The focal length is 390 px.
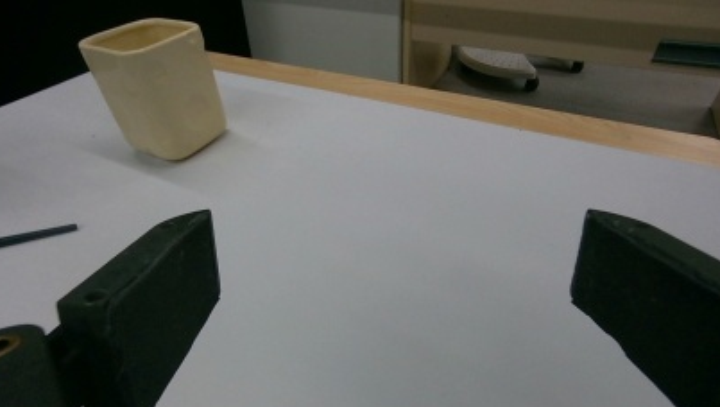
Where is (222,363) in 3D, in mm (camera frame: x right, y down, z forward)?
(-76, 89, 216)

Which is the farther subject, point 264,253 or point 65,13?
point 65,13

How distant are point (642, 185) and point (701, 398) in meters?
0.305

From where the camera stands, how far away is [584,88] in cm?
173.9

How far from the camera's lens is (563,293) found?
0.788ft

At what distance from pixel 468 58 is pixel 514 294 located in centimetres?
176.9

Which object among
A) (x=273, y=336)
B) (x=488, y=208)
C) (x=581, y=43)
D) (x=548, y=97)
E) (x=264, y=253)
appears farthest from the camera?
(x=548, y=97)

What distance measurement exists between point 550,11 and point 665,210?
1134 mm

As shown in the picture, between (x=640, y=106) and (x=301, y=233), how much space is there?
1821 millimetres

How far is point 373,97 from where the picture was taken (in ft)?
1.624

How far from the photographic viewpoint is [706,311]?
64 mm

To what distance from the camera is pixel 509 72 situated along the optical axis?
1707 mm

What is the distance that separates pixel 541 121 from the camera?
17.14 inches

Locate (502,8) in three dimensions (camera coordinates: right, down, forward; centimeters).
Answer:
(46.1, -63.3, 125.0)

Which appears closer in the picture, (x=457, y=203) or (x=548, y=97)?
(x=457, y=203)

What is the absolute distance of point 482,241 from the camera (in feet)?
0.910

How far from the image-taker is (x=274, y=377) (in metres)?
0.209
